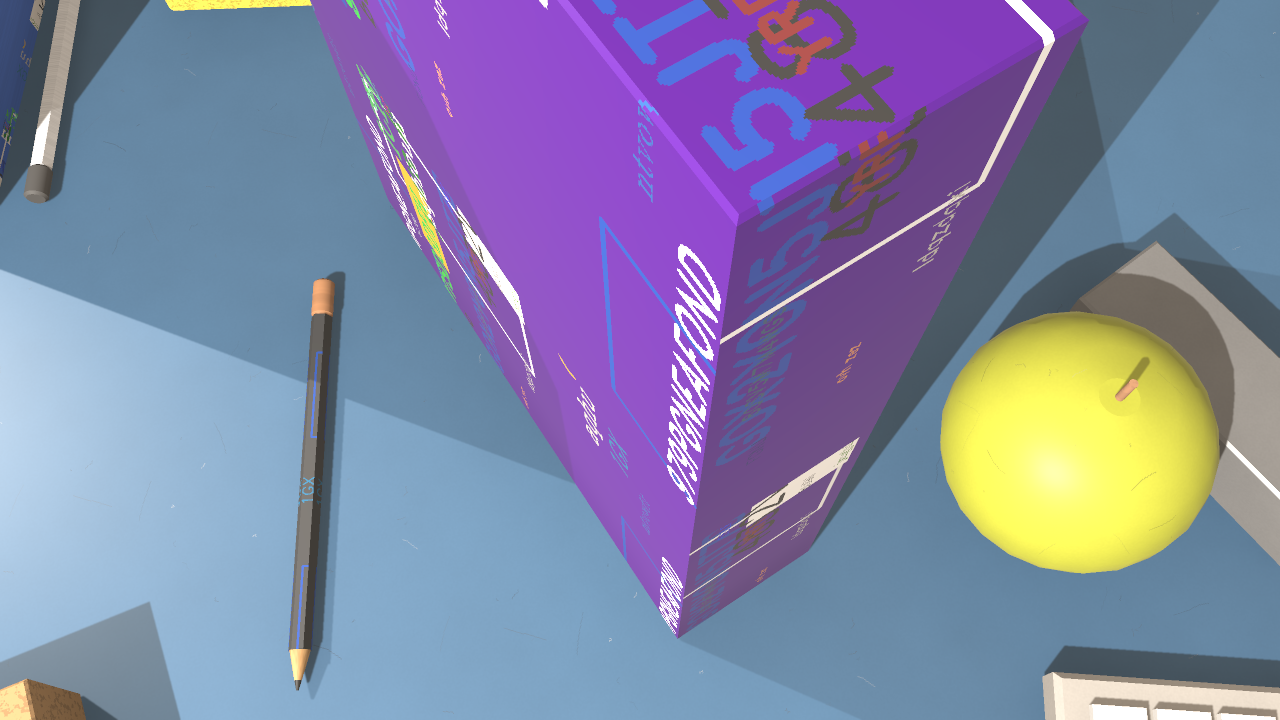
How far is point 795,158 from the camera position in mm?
130

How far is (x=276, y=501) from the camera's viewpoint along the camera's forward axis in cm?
38.7

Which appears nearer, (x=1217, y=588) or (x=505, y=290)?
(x=505, y=290)

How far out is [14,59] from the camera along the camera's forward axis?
447mm

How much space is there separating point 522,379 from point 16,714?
0.173 meters

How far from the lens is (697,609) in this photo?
0.341 metres

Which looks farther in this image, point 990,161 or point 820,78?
point 990,161

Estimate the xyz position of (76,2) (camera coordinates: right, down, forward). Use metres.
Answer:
(-0.229, -0.145, 0.465)

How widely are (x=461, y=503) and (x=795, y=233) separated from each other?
0.877ft

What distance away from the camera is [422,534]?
38.2 cm

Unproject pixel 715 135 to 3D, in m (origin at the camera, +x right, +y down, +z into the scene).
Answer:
(0.009, -0.026, 0.131)

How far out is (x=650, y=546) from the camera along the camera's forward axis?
1.024 ft

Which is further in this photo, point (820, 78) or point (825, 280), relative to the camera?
point (825, 280)

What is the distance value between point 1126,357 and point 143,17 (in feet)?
1.301

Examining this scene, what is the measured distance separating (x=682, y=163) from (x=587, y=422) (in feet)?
0.552

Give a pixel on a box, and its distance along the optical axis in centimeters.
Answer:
[699, 230], 13.9 centimeters

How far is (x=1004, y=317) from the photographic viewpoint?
41.3cm

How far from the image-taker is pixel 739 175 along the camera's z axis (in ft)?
0.422
